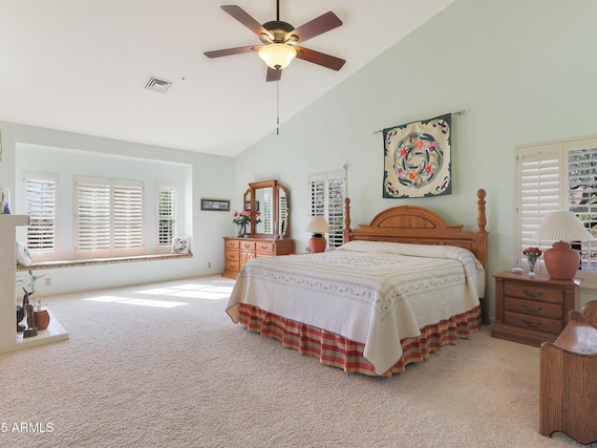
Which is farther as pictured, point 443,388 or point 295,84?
point 295,84

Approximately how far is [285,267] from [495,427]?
2.01 metres

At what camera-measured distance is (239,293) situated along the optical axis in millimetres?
3714

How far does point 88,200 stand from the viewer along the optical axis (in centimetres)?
615

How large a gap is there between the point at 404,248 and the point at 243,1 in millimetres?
3178

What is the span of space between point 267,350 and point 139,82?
3.80 m

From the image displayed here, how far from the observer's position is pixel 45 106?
15.9 ft

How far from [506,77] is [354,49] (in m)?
1.95

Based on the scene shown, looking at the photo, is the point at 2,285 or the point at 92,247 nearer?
the point at 2,285

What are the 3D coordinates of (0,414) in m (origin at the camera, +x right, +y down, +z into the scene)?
(-1.79, 1.15, 2.13)

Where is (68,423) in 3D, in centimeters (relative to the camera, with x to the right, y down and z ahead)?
(-132, 115, 203)

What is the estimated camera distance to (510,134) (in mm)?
3636

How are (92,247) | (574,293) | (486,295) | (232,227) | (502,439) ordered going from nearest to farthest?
(502,439)
(574,293)
(486,295)
(92,247)
(232,227)

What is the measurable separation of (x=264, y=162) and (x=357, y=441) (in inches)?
224

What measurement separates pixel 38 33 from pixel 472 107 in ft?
15.5

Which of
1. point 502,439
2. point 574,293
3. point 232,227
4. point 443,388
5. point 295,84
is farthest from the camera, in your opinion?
point 232,227

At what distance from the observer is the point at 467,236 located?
382 cm

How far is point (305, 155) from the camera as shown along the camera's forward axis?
6004 mm

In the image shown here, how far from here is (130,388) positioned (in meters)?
2.43

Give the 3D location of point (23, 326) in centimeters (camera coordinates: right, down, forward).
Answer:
(-275, 103, 355)

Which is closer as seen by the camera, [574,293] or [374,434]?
[374,434]

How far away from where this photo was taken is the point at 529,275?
10.6 ft

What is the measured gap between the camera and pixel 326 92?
18.4ft
